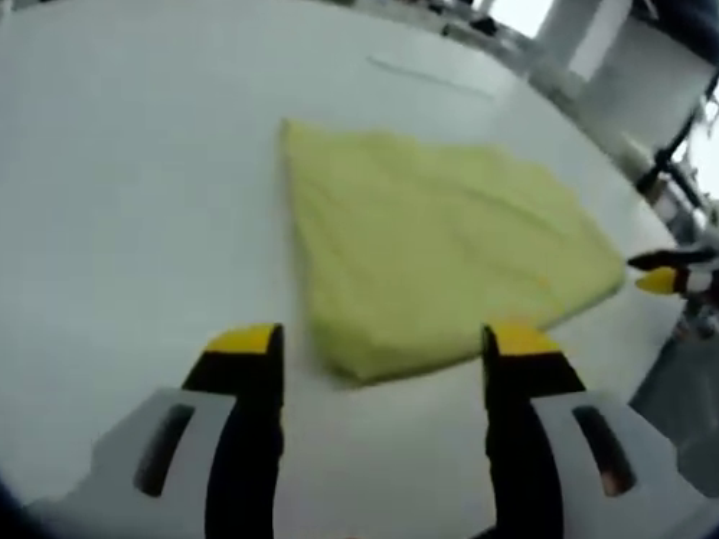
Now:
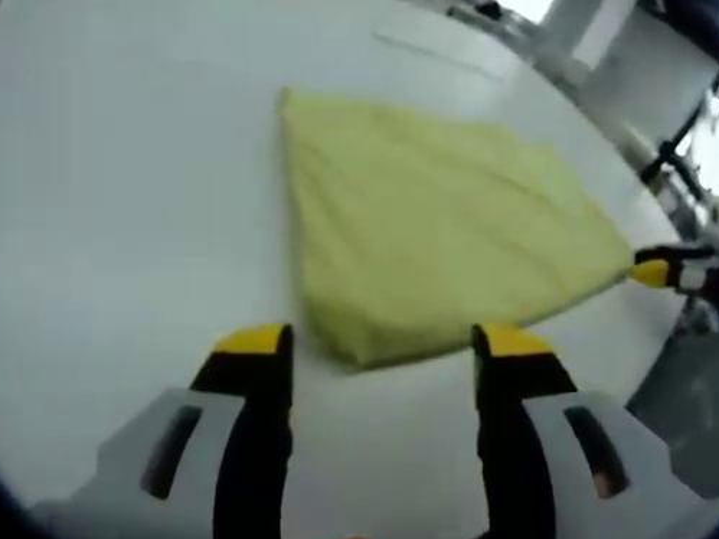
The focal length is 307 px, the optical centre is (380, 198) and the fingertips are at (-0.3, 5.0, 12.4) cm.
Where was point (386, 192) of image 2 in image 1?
[385, 219]
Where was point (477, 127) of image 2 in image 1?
[474, 149]
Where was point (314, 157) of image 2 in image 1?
[316, 188]
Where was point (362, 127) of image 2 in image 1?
[361, 156]
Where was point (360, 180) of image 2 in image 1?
[361, 209]
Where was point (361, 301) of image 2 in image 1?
[363, 322]
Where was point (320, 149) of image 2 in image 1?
[322, 180]
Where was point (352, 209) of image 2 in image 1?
[353, 236]
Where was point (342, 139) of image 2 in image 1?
[342, 169]
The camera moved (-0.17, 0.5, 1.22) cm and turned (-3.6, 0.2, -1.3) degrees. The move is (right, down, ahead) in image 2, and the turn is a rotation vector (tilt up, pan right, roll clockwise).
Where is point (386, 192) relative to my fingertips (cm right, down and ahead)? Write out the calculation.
Same point in image 1: (385, 219)
Lens distortion: small
Corrected for the turn = (385, 219) rotated by (3.6, -0.2, 1.3) degrees = (384, 200)
Parallax in y = 200 - 192 = 8 px, too small to triangulate
Depth ≈ 19.9 cm
Right of the camera = (x - centre x) × depth / focal length = (386 - 380) × 19.9 / 307 = 0.4 cm
Down from the camera = (y - centre y) × depth / focal length = (192 - 198) × 19.9 / 307 = -0.4 cm
Offset = (right, down, depth) - fingertips = (0.4, -0.4, 19.9) - (-0.3, 5.0, 12.4) = (0.7, -5.4, 7.5) cm
Between the fingers? no
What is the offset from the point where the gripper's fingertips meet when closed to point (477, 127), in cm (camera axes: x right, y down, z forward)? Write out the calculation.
Same point in image 1: (474, 149)
Lens distortion: small
Corrected for the turn = (474, 149) rotated by (3.6, -0.2, 1.3) degrees = (475, 131)
Parallax in y = 131 - 127 = 4 px, too small to triangulate
Depth ≈ 32.5 cm
Right of the camera ≈ 10.9 cm
Down from the camera ≈ -8.0 cm
Offset = (right, down, depth) - fingertips = (10.9, -8.0, 32.5) - (-0.3, 5.0, 12.4) = (11.2, -13.0, 20.1) cm
Between the fingers? no
